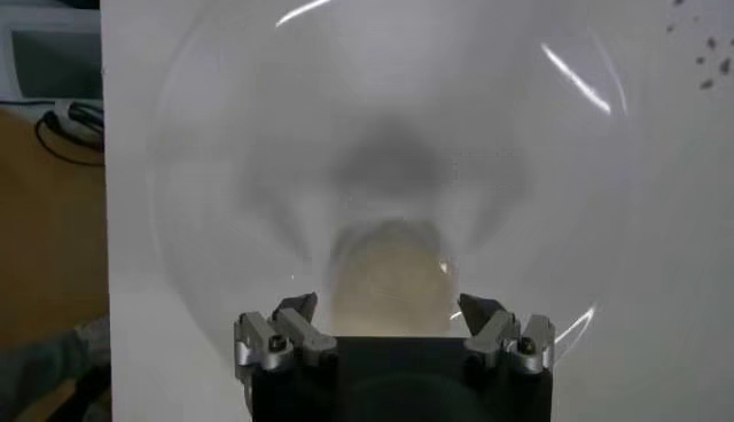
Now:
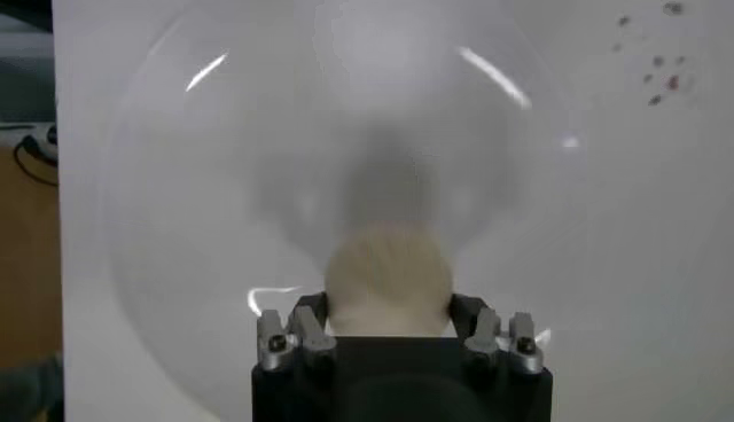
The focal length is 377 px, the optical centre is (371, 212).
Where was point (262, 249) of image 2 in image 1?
[302, 227]
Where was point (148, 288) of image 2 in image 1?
[189, 262]
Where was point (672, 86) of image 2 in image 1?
[725, 70]
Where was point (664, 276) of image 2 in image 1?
[704, 265]
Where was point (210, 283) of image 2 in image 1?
[250, 259]
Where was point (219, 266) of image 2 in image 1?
[259, 243]
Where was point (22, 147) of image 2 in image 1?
[43, 123]
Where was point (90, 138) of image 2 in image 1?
[133, 111]
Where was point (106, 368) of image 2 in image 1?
[148, 340]
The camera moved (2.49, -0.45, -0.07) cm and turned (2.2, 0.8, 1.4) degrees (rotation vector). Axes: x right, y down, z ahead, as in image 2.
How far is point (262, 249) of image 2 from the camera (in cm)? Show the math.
Match in image 1: (302, 227)
Lens distortion: small
Corrected for the turn = (302, 227) rotated by (-2.2, -0.8, -1.4) degrees = (297, 243)
Disparity in x = 297 − 262 = 35 px
Pixels from centre = 297 − 371 = -74 px
Depth = (focal length × move right − pixels from centre × move ahead) / disparity = (377 × 2.49 − (-74) × (-0.07)) / 35 = (938.73 − 5.18) / 35 = 933.55 / 35 = 26.7 cm
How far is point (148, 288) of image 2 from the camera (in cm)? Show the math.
Match in image 1: (189, 262)
Lens distortion: small
Corrected for the turn = (189, 262) rotated by (-2.2, -0.8, -1.4) degrees = (183, 282)
Disparity in x = 183 − 148 = 35 px
Pixels from centre = 183 − 371 = -188 px
Depth = (focal length × move right − pixels from centre × move ahead) / disparity = (377 × 2.49 − (-188) × (-0.07)) / 35 = (938.73 − 13.16) / 35 = 925.57 / 35 = 26.4 cm
